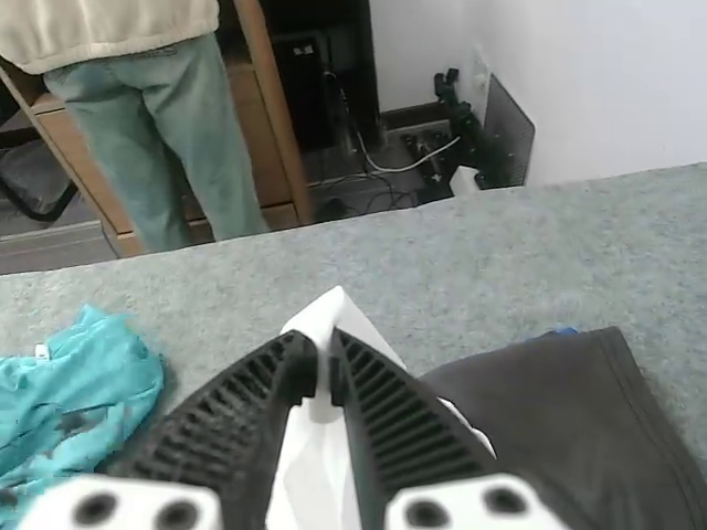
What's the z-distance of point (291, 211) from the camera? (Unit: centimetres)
The camera is 131.8 centimetres from point (291, 211).
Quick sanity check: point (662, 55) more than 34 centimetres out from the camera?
yes
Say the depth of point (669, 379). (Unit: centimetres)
Looks like 37.1 centimetres.
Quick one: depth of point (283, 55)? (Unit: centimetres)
Looks like 143.4 centimetres.
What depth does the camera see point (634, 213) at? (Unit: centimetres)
Somewhere near 46.8 centimetres.
